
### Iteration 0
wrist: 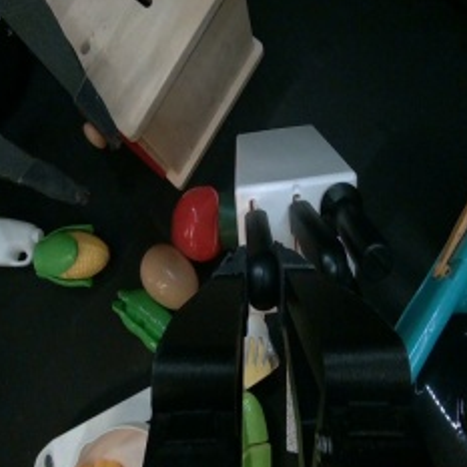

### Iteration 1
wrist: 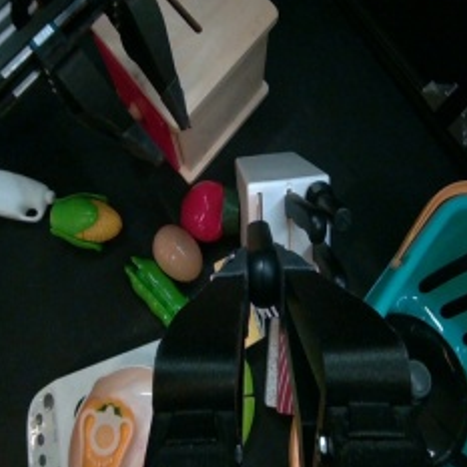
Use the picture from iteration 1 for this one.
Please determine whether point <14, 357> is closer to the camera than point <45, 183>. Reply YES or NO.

YES

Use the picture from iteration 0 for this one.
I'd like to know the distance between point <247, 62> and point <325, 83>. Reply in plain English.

Close to 0.094m.

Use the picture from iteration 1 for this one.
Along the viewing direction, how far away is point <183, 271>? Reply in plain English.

Around 0.379m.

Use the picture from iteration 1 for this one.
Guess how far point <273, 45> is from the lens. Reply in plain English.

Looks like 0.503m.

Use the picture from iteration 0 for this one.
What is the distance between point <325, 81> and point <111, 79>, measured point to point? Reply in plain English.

That's roughly 0.235m.

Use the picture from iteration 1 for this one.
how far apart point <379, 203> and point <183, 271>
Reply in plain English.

Somewhere around 0.281m.

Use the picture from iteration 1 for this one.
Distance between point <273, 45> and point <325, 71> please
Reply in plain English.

Approximately 0.090m.

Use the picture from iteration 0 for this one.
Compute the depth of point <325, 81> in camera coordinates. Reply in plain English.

Roughly 0.363m.

